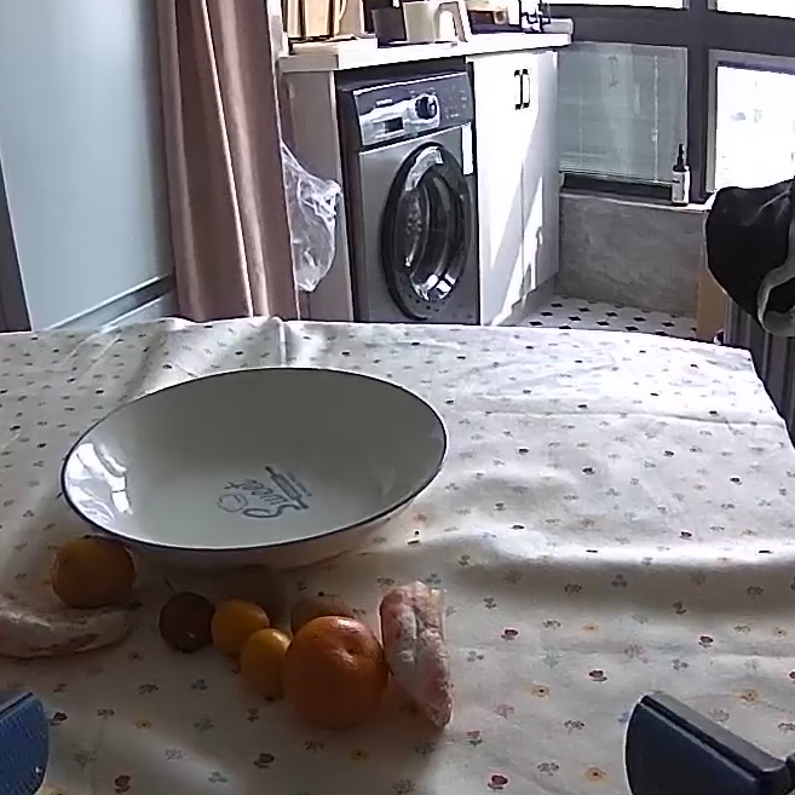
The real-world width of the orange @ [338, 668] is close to 4.1 cm.
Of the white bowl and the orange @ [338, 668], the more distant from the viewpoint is the white bowl.
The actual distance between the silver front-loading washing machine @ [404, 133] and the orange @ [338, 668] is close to 182.8 cm.
